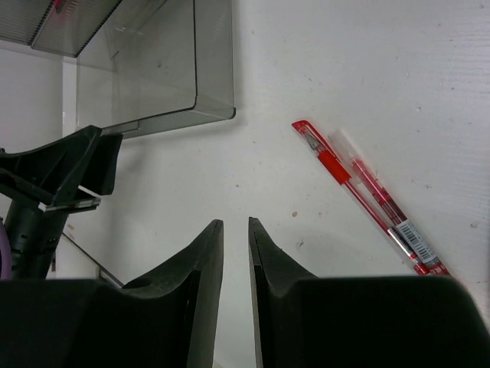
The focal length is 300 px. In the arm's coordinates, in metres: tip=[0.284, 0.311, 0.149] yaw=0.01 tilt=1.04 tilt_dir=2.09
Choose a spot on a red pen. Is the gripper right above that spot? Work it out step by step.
Red pen: pixel (324, 152)
Where the gripper would land: (339, 206)
Offset right in the image ~ -0.007 m
Offset up in the image ~ 0.042 m
Image right, in the arm's axes = (cos(yaw), sin(yaw)) = (cos(0.01), sin(0.01)) = (1.000, 0.010)
Image up, in the arm's axes = (-sin(yaw), cos(yaw)) = (-0.010, 1.000)
Move = offset right * image right + offset up * image up = -0.007 * (1.000, 0.010) + 0.042 * (-0.010, 1.000) = (-0.007, 0.042) m
New position = tip + move = (0.284, 0.311) + (-0.007, 0.042) = (0.277, 0.353) m
Distance to move = sqrt((-0.007)**2 + 0.042**2) = 0.043 m
Lined up (within 0.02 m)? 0.043 >= 0.02, so no
